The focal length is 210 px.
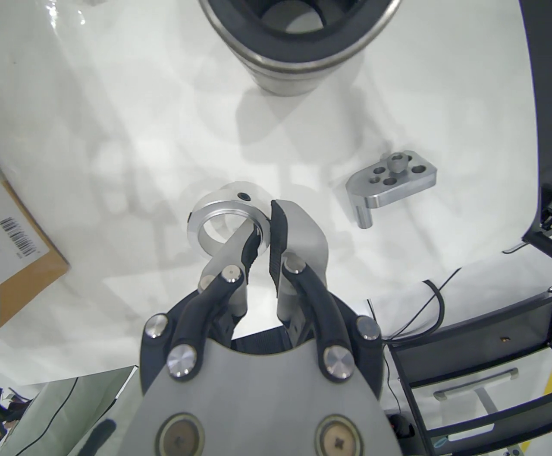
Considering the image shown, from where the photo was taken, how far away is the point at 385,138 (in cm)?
11.7

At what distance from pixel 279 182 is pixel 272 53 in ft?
0.283

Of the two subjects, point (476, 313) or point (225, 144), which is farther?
point (476, 313)

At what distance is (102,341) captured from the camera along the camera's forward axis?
0.238 meters

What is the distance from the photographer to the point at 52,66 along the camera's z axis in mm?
113

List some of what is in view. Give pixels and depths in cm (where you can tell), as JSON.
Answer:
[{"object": "metal ring", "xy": [219, 198]}, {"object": "small drilled metal bracket", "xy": [407, 180], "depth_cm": 10.3}, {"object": "metal cylinder", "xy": [284, 73], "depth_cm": 5.3}]

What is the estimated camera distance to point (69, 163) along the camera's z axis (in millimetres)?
141

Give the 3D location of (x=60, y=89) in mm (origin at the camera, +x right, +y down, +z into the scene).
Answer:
(-131, -82, 119)

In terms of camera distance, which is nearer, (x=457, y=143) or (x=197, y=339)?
(x=197, y=339)

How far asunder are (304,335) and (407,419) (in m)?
2.153

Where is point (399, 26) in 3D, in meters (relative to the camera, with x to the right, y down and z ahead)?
(0.067, -0.096, 0.094)

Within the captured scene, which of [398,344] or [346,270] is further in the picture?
[398,344]

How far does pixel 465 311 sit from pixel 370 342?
1.228 meters

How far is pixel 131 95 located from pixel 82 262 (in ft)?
0.518

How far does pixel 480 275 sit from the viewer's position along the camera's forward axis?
778 millimetres

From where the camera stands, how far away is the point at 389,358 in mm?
1030

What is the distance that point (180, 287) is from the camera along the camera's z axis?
18.3 cm

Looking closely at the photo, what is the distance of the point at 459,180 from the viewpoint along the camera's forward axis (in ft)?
0.403
